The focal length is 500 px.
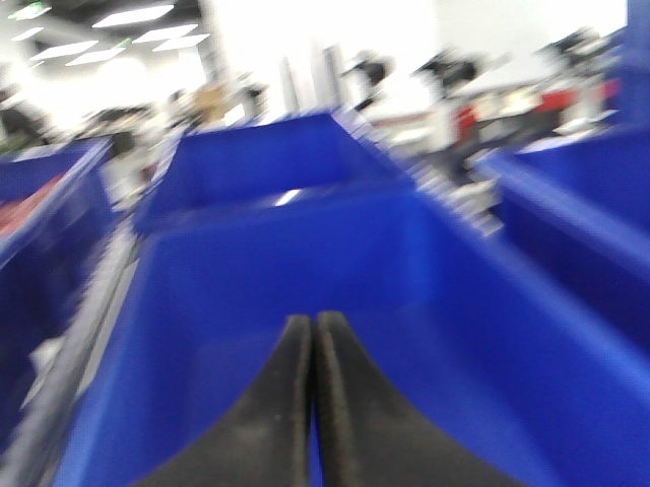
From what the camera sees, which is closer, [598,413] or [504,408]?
[598,413]

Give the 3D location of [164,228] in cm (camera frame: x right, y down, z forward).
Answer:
(-16.9, 0.9, 57.2)

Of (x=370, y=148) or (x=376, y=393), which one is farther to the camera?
(x=370, y=148)

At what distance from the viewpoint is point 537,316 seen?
14.73 inches

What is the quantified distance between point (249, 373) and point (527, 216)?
1.107 ft

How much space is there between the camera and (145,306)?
1.538 ft

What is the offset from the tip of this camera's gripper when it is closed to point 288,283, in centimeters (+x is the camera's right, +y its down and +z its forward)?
(-2.9, 4.5, 48.1)

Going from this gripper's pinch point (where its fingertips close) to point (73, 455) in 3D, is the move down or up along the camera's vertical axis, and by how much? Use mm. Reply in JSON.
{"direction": "down", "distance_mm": 100}

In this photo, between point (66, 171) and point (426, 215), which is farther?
point (66, 171)

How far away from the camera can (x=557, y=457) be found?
0.368 metres

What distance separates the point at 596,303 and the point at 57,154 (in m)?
0.907

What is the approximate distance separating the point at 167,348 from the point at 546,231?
0.391 m

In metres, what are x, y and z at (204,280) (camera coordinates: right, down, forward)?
(-0.125, 0.068, 0.579)

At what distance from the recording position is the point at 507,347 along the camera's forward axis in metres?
0.434

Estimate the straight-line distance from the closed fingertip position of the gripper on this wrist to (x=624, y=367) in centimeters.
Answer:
25.2

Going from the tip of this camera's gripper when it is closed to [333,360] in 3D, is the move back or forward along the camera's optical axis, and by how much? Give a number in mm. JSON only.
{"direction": "back", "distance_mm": 25}

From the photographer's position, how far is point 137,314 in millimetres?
440

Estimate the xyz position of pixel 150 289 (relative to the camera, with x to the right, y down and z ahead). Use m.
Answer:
(-0.160, 0.068, 0.497)

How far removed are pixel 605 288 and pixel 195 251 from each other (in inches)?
15.99

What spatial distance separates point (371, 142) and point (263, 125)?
14.36 inches

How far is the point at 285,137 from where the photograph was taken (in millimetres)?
1102

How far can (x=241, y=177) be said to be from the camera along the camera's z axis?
109.5 centimetres

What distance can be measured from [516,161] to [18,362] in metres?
0.652

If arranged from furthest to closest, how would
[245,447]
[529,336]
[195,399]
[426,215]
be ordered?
[426,215], [195,399], [529,336], [245,447]

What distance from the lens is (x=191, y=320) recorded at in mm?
583

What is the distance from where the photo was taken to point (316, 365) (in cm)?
9.9

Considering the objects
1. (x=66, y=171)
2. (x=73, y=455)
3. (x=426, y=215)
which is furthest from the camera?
(x=66, y=171)
